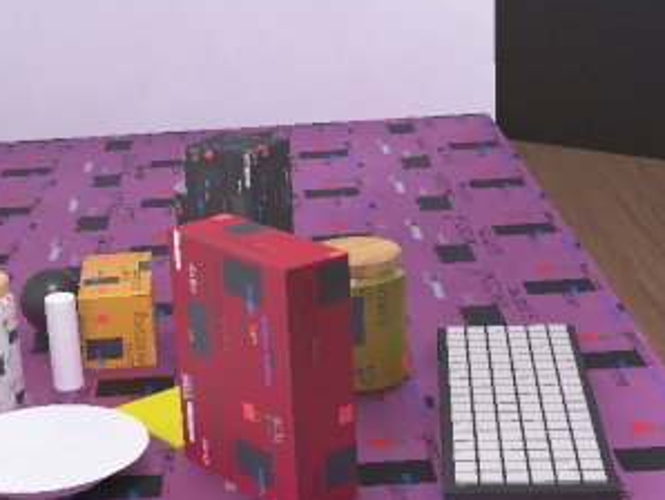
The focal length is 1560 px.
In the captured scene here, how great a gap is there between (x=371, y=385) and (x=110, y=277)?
0.966ft

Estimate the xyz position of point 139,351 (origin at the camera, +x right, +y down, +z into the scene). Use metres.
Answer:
(-0.183, 0.096, 1.471)

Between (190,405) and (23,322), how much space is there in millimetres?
426

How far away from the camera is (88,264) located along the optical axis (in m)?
1.550

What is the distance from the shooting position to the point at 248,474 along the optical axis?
3.929ft

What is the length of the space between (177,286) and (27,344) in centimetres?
38.1

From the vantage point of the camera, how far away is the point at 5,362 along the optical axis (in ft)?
4.448

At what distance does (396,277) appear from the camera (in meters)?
1.368

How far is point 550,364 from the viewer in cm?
139.2

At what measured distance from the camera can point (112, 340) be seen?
1465mm

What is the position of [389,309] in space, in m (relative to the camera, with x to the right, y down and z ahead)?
(0.050, 0.052, 1.368)

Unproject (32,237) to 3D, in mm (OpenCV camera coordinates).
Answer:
(-371, -16, 1915)

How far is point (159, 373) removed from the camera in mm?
1456

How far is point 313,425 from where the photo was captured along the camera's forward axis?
3.760 feet

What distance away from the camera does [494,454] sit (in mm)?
1216
